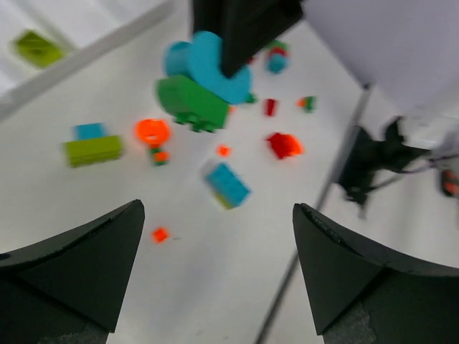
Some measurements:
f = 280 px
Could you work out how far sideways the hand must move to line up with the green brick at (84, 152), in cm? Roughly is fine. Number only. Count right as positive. -17
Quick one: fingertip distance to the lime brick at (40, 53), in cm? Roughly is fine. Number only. 35
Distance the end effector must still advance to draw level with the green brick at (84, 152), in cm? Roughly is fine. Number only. 15
